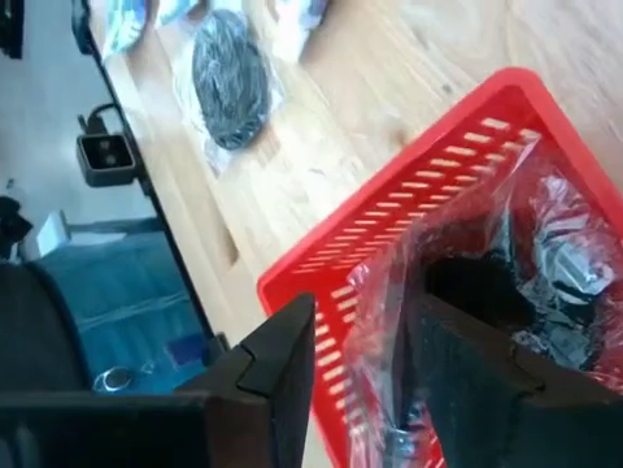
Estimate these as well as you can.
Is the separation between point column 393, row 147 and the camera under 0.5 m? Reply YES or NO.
YES

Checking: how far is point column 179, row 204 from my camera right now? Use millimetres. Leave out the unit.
388

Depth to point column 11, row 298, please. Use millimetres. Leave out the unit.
648

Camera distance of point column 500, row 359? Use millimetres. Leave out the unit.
68

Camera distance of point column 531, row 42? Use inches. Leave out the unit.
6.1

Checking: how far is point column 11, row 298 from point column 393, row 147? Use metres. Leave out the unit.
0.682

